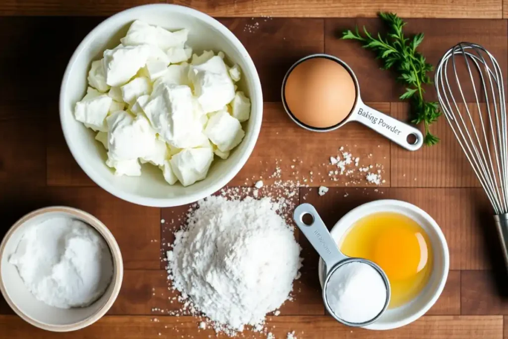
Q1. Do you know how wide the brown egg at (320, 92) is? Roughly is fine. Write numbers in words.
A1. four centimetres

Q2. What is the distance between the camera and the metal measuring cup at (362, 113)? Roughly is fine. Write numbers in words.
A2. forty-eight centimetres

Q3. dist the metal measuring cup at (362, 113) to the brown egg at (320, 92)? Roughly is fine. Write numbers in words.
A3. four centimetres

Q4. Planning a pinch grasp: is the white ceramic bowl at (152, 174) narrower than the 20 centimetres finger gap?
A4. yes

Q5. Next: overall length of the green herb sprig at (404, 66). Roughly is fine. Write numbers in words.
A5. nine centimetres

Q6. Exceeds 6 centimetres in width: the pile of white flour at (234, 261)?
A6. yes

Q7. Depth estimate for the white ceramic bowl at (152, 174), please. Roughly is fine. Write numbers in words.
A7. forty-six centimetres

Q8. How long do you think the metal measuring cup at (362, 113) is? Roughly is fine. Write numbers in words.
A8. ten centimetres

